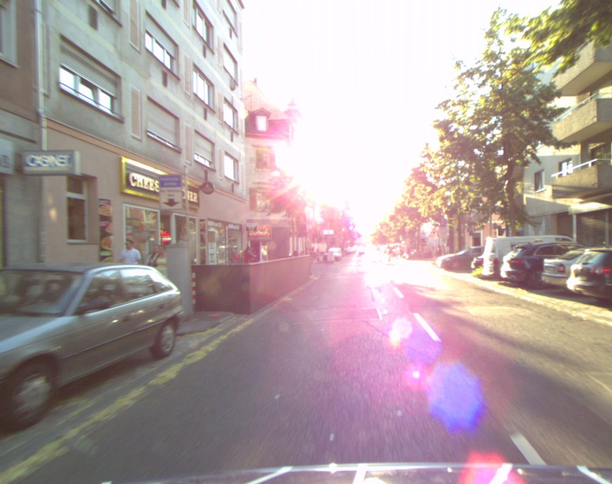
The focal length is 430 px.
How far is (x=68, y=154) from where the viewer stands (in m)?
11.2

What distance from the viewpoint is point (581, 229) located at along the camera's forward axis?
21944 millimetres

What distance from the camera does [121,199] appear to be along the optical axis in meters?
13.3

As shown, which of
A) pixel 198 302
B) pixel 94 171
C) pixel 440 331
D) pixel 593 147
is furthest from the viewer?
pixel 593 147

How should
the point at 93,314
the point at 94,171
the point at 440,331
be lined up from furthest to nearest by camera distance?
the point at 94,171, the point at 440,331, the point at 93,314

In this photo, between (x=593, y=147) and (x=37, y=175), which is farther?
(x=593, y=147)

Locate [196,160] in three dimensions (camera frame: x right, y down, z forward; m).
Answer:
(-4.57, -3.51, 19.55)

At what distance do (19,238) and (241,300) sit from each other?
460 centimetres

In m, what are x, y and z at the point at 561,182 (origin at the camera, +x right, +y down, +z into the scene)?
(13.76, -3.20, 21.21)

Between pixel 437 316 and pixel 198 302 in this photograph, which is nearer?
pixel 437 316

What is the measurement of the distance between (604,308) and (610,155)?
1616 cm

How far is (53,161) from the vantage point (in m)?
9.45

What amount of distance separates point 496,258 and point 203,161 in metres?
13.7

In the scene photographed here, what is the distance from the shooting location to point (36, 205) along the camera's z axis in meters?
9.97

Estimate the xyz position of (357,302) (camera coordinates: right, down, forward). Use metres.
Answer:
(1.61, 1.80, 12.60)

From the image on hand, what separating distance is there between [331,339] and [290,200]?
52.0 feet

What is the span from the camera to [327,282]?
2086 centimetres

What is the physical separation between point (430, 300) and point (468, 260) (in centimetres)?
1531

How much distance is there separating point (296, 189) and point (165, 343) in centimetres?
1785

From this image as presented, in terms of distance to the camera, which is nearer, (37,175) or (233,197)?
(37,175)

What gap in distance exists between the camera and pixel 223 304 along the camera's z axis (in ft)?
34.8

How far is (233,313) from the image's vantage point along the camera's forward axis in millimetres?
10539

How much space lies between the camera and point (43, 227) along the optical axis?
1032cm
